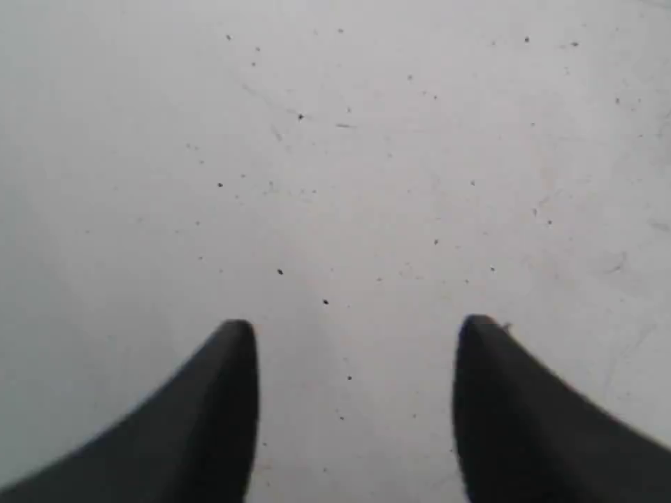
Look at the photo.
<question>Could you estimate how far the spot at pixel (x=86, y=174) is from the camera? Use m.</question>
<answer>0.172m</answer>
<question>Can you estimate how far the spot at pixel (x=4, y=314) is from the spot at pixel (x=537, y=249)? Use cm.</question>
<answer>15.1cm</answer>
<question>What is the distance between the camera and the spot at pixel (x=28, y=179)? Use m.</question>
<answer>0.172m</answer>
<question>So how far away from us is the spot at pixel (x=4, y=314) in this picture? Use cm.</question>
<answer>17.7cm</answer>
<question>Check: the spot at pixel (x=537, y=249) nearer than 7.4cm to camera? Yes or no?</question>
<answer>no</answer>
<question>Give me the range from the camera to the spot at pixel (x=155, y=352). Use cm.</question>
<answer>18.1cm</answer>
